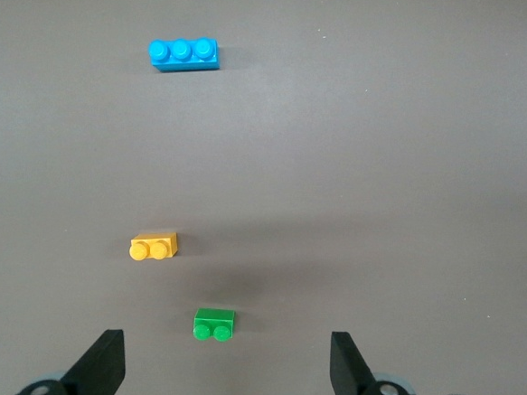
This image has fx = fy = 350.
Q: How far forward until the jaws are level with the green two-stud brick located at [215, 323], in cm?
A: About 38.6 cm, forward only.
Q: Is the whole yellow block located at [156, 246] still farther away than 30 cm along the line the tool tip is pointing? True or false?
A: true
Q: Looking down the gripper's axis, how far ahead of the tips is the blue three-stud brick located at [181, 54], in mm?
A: Roughly 348 mm ahead of the tips.
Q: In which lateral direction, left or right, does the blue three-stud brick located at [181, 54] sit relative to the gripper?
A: Confirmed: left.
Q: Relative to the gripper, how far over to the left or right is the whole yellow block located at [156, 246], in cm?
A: Something like 13.3 cm left.
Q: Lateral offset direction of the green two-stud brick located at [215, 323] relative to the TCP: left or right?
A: Left.
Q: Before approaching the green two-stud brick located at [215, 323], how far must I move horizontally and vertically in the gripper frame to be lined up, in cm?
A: It's 4.8 cm left and 15.9 cm down in the gripper's frame.
